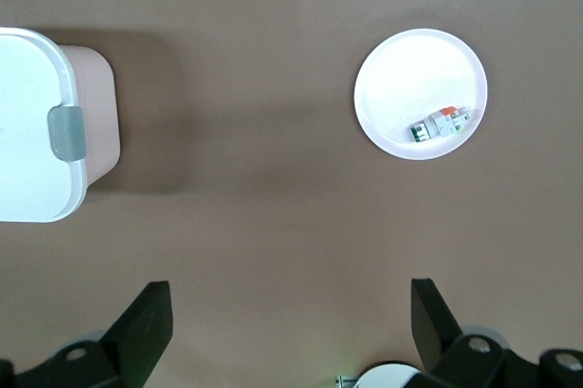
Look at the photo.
Could you tell me the width of the plate at column 422, row 72 (mm)? No need to be exact.

186 millimetres

